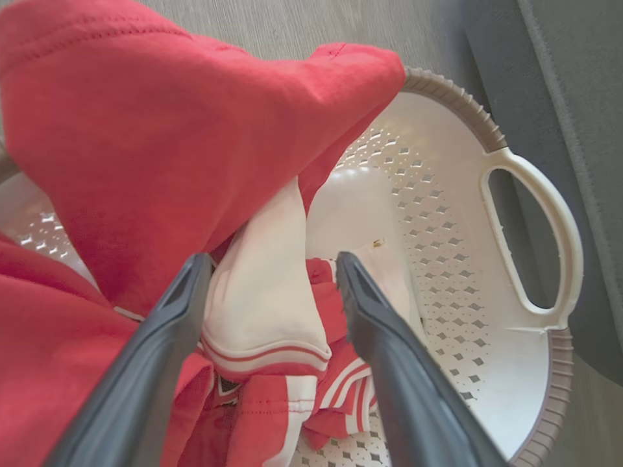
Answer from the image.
Check whether point <367, 257> lies at a greater depth than point <309, 182>.
(A) Yes
(B) No
Answer: A
Between point <348, 393> and point <124, 148>, which is at greater depth?
(A) point <124, 148>
(B) point <348, 393>
Answer: B
Estimate the distance from the camera to point <374, 180>.
(A) 13.0 centimetres
(B) 25.7 centimetres
Answer: B
